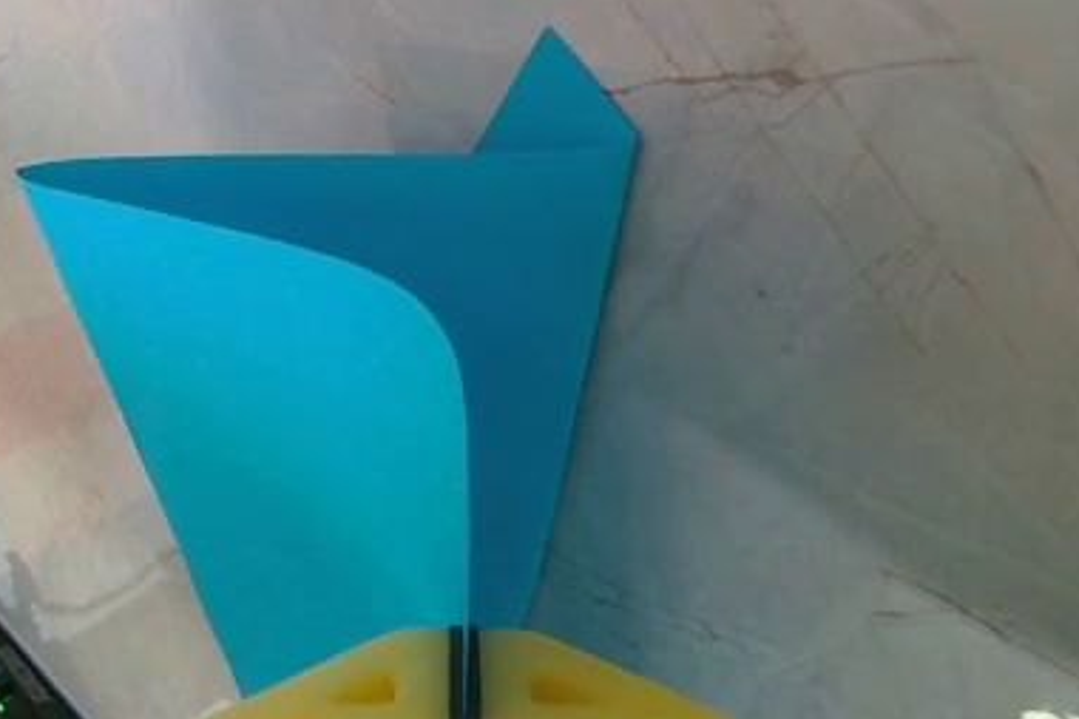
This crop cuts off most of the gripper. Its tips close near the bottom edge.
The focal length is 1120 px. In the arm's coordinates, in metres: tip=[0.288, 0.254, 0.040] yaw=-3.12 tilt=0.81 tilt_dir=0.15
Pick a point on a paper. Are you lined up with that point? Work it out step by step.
Paper: pixel (322, 325)
Where the gripper would land if lowered straight down: (699, 502)
Gap right in the image ≈ -0.030 m
Gap up in the image ≈ 0.018 m
Image right, in the arm's axes = (cos(yaw), sin(yaw)) = (cos(-3.12), sin(-3.12)) = (-1.000, -0.022)
Image up, in the arm's axes = (-sin(yaw), cos(yaw)) = (0.022, -1.000)
Move = gap right × image right + gap up × image up = -0.030 × (-1.000, -0.022) + 0.018 × (0.022, -1.000) = (0.030, -0.017) m
Target = tip + move = (0.288, 0.254) + (0.030, -0.017) = (0.318, 0.237) m
Length of the move = √(0.030² + (-0.017)²) = 0.034 m
Lined up (within 0.02 m)? 0.034 ≥ 0.02, so no
